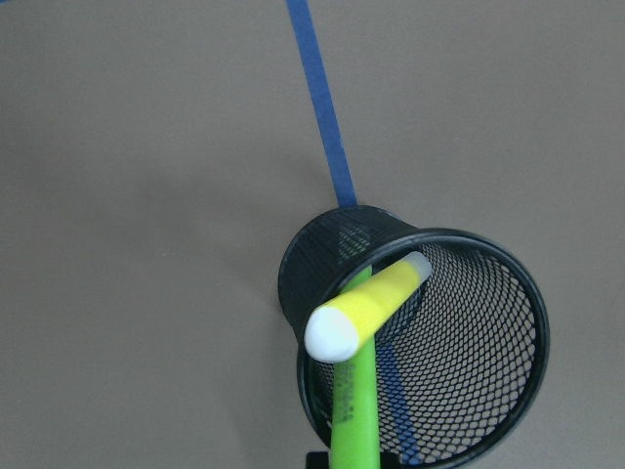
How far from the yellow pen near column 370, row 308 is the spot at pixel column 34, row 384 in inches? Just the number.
7.4
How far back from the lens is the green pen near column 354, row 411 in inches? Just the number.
5.3
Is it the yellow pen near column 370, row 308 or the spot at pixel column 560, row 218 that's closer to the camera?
yellow pen near column 370, row 308
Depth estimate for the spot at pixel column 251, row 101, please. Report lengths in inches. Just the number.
8.6
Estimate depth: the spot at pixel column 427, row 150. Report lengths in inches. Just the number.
9.4
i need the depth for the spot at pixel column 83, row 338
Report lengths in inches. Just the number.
8.8
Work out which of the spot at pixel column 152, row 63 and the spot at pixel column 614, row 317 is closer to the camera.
spot at pixel column 152, row 63
